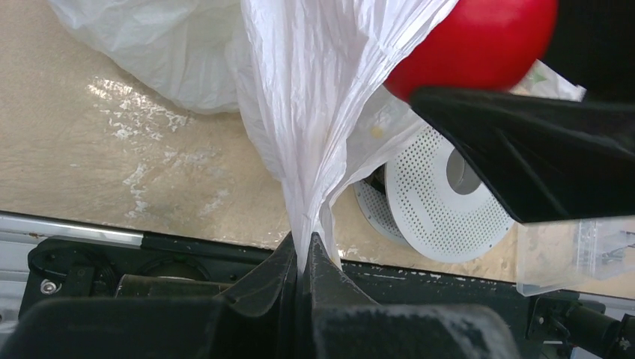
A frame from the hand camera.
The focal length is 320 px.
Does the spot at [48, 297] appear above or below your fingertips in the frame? below
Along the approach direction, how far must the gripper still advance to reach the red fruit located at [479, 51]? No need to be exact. about 4 cm
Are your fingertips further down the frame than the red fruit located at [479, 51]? yes
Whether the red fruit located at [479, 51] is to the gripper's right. yes
